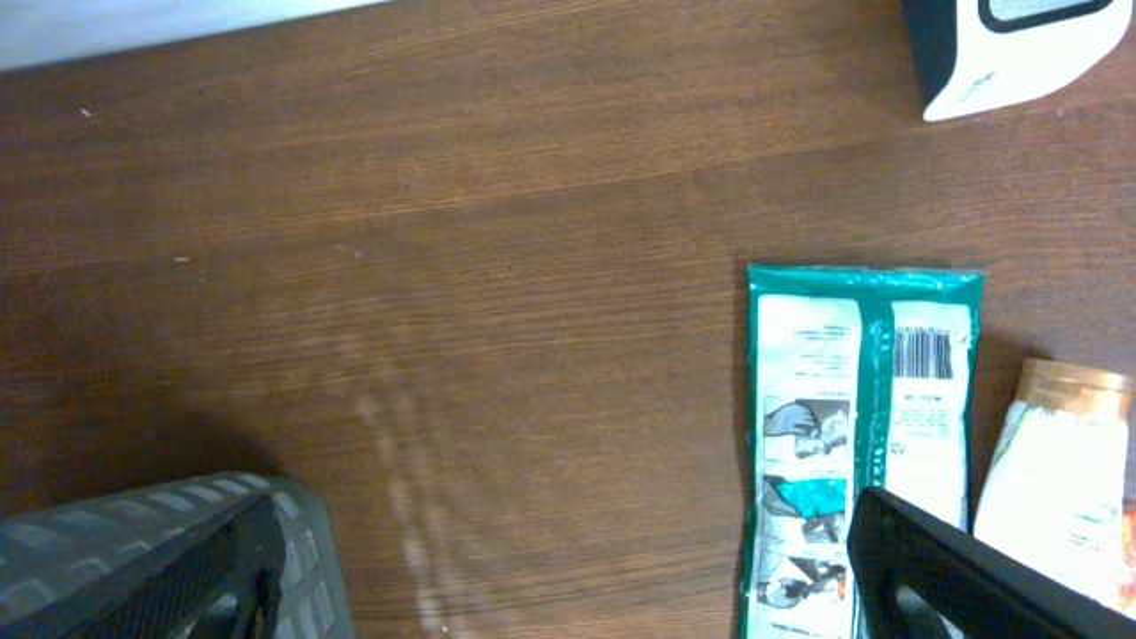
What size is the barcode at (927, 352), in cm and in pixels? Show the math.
Physical span ≈ 3.4 cm
Endpoints: (894, 351), (949, 354)
Span in pixels = √((949 − 894)² + (354 − 351)²) = 55 px
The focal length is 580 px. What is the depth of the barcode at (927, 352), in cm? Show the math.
Distance from the camera = focal length × physical span ÷ span in pixels = 580 × 3.4 ÷ 55 = 35.9 cm
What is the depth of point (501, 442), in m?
0.377
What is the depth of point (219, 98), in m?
0.400
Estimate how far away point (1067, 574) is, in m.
0.318
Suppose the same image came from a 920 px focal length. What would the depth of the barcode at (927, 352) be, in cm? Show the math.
Distance from the camera = focal length × physical span ÷ span in pixels = 920 × 3.4 ÷ 55 = 56.9 cm
